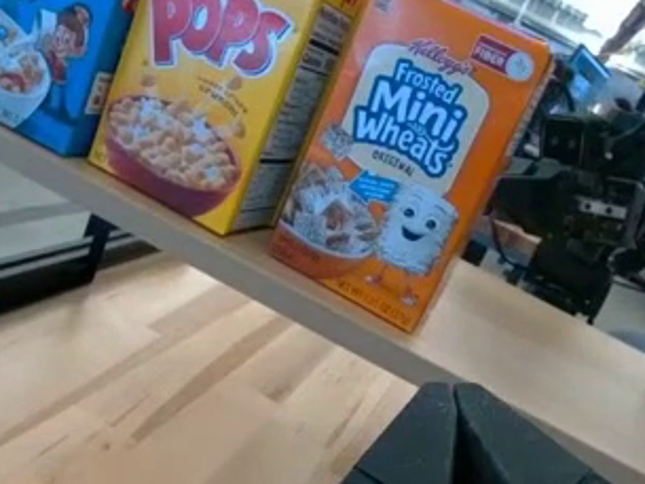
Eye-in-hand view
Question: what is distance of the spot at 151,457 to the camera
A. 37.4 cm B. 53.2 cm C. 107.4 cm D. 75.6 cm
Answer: A

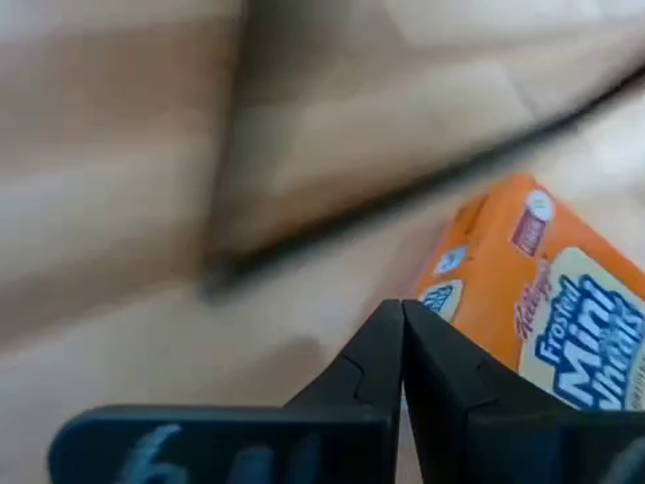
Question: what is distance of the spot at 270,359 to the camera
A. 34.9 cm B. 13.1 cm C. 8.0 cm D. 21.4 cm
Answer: B

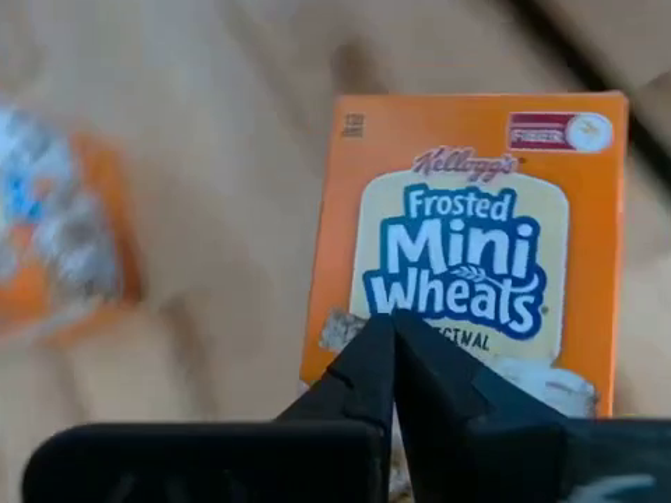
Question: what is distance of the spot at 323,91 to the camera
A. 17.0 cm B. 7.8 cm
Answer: A

